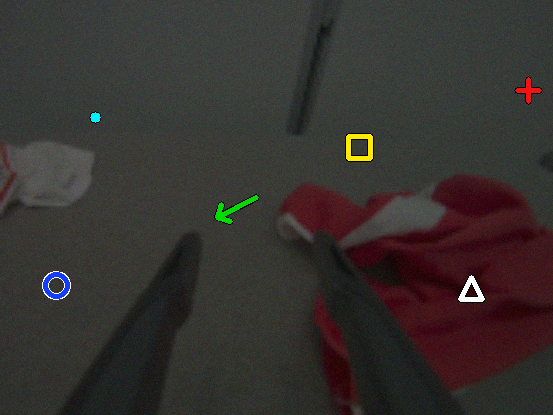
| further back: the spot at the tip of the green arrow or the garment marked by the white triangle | The spot at the tip of the green arrow. |
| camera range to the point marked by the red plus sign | 33.9 inches. |
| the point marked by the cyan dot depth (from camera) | 23.1 inches. |
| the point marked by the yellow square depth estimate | 17.8 inches. |
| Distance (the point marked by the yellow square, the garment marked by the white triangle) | 11.3 inches. |
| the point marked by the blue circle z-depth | 7.5 inches. |
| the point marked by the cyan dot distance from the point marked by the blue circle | 20.6 inches. |
